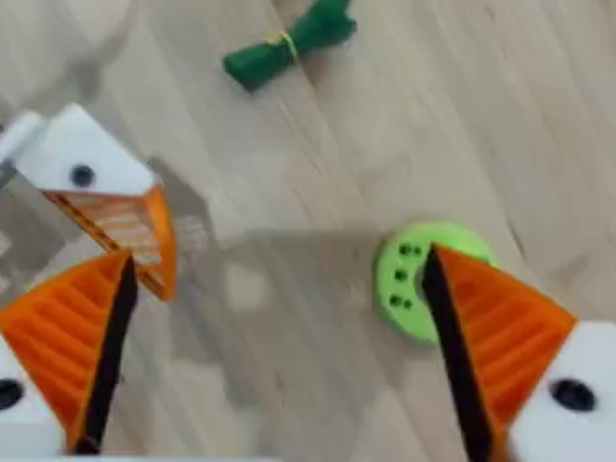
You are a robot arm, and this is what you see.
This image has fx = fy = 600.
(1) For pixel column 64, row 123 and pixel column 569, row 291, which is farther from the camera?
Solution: Pixel column 569, row 291
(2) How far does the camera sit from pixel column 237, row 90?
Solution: 0.446 m
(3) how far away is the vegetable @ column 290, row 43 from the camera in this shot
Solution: 0.428 m
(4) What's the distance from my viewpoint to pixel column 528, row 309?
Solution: 0.140 m
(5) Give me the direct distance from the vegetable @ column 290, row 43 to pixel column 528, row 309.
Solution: 0.332 m
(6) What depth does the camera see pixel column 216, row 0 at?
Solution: 0.443 m
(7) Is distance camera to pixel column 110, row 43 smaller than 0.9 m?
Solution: Yes
